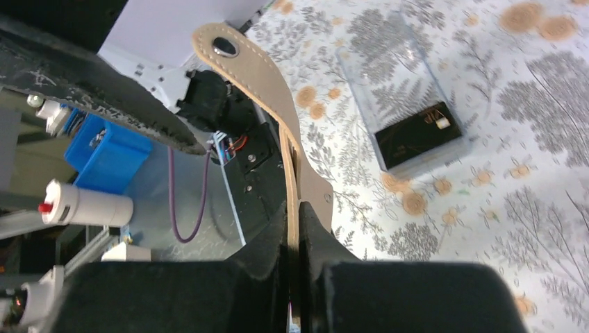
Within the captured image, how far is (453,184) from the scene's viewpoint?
0.352 metres

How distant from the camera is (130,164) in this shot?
747 mm

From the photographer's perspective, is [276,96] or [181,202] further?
[181,202]

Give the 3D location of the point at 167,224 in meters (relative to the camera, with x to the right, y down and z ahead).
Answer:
(-0.283, 0.118, 0.651)

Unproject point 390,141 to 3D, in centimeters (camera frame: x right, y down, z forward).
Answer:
(11.1, -3.4, 35.8)

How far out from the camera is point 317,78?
510mm

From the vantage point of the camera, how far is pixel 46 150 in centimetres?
246.1

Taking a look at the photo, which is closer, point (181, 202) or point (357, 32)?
point (357, 32)

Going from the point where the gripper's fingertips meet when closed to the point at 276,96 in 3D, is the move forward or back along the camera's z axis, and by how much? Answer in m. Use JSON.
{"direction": "back", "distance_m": 0.027}

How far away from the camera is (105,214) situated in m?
0.694

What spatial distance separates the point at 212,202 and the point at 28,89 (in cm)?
50.0

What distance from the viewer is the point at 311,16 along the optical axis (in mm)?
556

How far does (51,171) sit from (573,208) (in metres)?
3.143

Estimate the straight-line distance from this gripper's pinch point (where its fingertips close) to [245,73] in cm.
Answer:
6.9

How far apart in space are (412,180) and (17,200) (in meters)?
2.378

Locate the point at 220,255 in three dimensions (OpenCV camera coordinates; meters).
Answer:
(-0.137, 0.153, 0.534)

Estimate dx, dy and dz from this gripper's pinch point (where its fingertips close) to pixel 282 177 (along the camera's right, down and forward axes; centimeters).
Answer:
(-2.4, -0.6, 34.8)

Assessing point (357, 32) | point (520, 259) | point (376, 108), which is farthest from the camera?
point (357, 32)

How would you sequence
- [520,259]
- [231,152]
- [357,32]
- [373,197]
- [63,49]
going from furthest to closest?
[231,152] → [357,32] → [373,197] → [520,259] → [63,49]

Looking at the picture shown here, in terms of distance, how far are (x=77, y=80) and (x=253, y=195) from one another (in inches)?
17.00

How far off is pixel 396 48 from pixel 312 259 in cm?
43.7

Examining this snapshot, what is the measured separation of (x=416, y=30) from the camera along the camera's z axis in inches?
16.85

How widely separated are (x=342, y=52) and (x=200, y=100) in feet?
0.798

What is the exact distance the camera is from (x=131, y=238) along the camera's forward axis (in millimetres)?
714

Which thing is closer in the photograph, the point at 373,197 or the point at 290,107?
the point at 290,107

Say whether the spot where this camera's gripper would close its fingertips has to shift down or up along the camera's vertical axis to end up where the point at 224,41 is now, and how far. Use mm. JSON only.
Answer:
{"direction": "up", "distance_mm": 66}

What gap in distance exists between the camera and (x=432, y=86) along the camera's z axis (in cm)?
39.5
